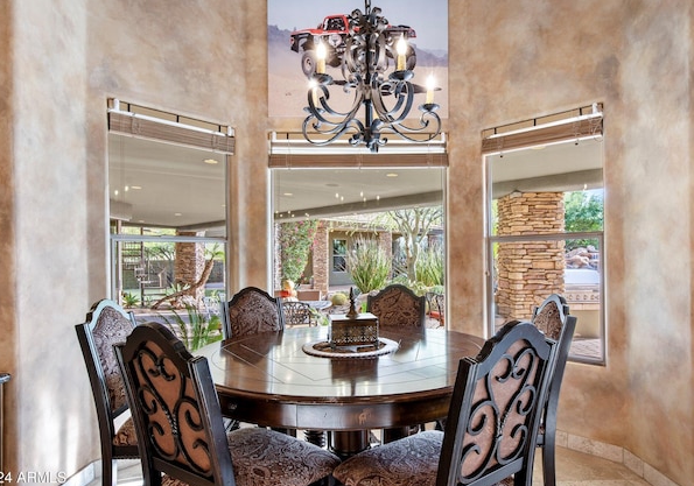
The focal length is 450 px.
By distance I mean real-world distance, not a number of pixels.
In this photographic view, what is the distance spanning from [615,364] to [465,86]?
2.32m

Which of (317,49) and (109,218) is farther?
(109,218)

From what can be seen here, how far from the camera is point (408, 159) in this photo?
377cm

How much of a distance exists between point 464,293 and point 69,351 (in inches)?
109

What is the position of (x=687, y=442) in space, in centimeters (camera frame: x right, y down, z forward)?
(179, 105, 238)

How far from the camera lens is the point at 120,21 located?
2965 millimetres

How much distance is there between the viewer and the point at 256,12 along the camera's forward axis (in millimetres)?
3696

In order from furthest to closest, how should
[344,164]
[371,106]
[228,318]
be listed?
[344,164] → [228,318] → [371,106]

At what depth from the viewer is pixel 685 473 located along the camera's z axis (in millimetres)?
2394

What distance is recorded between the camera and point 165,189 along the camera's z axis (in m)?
3.41

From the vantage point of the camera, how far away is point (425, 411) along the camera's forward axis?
1.67 m

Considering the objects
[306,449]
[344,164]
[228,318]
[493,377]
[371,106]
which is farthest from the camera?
[344,164]

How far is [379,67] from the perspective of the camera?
229cm

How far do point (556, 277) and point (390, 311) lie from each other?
1.29 meters

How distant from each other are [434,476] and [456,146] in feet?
8.83

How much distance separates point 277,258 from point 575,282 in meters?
2.35

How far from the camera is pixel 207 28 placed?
11.3 ft

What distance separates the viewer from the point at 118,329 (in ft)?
7.48

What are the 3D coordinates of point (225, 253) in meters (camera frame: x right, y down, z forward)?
(-0.97, 0.08, 3.66)

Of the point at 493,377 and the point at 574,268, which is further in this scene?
the point at 574,268

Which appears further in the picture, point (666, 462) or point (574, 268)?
point (574, 268)

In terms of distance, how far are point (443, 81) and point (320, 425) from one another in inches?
120

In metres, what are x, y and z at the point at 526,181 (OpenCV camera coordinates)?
(1.40, -0.48, 3.52)
